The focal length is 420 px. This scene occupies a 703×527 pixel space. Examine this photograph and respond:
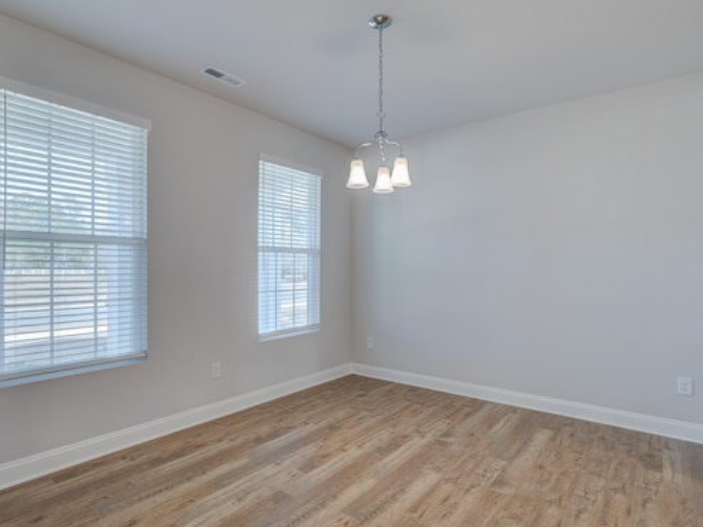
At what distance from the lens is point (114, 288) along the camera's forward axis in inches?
113

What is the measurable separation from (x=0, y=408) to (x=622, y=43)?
4469 mm

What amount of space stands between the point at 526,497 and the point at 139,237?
305 cm

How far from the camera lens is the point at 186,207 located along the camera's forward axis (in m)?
3.31

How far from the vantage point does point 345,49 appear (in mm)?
2857

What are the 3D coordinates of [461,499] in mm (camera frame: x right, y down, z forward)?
(614, 1332, 2353)

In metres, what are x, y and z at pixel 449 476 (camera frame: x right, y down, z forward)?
(0.61, 1.33, 2.61)

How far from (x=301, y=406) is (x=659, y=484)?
2.64 meters

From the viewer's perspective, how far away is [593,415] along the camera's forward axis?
360 centimetres

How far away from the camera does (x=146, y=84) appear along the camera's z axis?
3065 millimetres

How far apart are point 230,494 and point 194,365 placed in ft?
4.27

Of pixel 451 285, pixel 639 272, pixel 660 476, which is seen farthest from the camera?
pixel 451 285

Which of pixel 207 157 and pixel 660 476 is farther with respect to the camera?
pixel 207 157

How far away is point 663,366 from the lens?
11.0ft

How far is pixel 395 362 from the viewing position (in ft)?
15.7

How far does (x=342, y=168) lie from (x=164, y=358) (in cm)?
297

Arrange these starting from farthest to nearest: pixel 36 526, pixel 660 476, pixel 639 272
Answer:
pixel 639 272, pixel 660 476, pixel 36 526

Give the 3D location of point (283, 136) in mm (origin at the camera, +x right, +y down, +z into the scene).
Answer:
(-699, -1281, 4216)

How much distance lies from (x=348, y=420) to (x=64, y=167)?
281cm

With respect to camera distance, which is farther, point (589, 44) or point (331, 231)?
point (331, 231)

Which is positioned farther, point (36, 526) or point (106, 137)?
point (106, 137)

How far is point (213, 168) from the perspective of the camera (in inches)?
139

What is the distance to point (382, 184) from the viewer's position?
273cm
